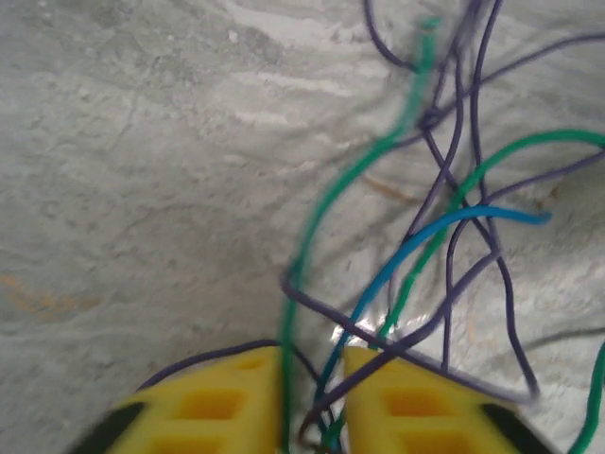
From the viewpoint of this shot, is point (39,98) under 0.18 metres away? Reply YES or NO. YES
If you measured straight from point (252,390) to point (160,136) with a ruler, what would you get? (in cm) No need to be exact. Somewhere around 6 centimetres.
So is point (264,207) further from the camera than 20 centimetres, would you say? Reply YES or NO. NO
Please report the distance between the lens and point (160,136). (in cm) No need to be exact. Approximately 9 centimetres.
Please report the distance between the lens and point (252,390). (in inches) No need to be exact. I'd say 3 inches.
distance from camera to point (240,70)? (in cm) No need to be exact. Close to 9 centimetres.
